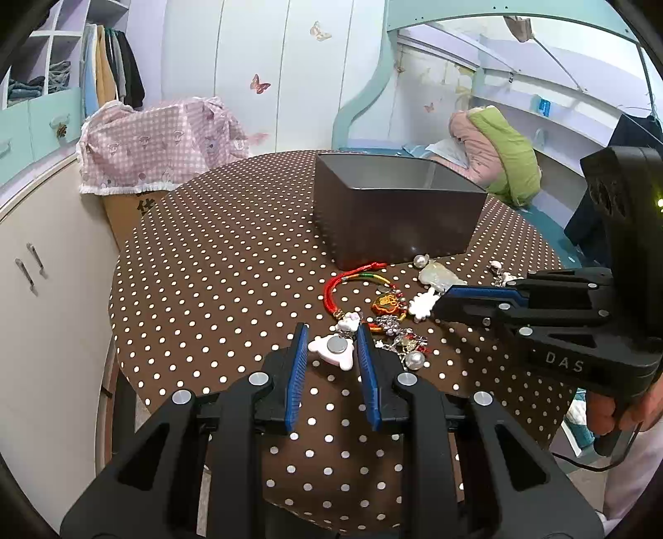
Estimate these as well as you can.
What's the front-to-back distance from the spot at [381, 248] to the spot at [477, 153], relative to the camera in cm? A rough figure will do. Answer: by 94 centimetres
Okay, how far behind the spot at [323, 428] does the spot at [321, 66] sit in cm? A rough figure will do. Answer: It's 110 centimetres deeper.
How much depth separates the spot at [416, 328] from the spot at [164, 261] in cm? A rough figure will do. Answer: That's about 3 centimetres.
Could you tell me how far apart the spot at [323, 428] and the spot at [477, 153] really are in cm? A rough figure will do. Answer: That's roughly 149 centimetres.
